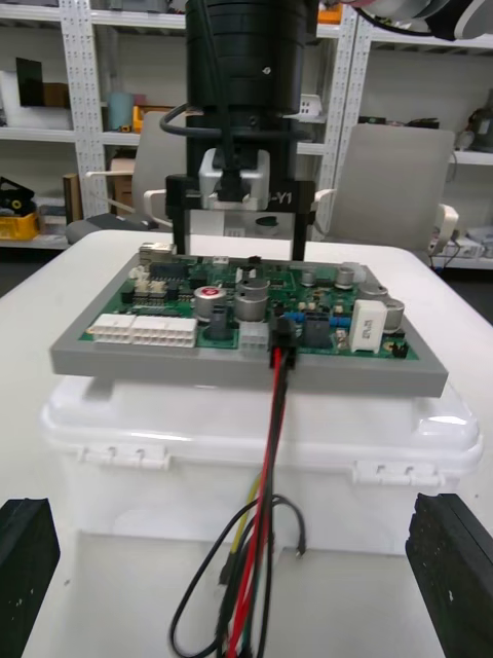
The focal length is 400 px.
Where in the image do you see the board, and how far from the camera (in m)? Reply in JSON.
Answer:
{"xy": [164, 280], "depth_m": 0.270}

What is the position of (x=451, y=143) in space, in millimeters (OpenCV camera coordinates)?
(854, -756, 1637)

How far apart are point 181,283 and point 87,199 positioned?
91.69 inches

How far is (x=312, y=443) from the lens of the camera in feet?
0.698

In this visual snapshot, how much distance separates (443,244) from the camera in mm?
1617

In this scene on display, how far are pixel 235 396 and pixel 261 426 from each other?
0.82 inches

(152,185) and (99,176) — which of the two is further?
(99,176)

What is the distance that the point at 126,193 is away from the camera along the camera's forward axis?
2147 mm

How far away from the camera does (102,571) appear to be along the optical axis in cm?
24.2

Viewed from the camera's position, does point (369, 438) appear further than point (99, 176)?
No

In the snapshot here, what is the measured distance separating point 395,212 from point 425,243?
18.2 cm

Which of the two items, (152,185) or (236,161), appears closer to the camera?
(236,161)

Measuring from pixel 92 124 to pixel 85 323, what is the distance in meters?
2.490

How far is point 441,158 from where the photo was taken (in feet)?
5.403

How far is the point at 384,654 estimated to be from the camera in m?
0.212

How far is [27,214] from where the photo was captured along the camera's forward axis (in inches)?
100.22

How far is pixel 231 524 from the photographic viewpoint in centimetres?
25.5

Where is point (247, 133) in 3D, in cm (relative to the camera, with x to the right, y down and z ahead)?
(0.3, -12.8, 26.4)
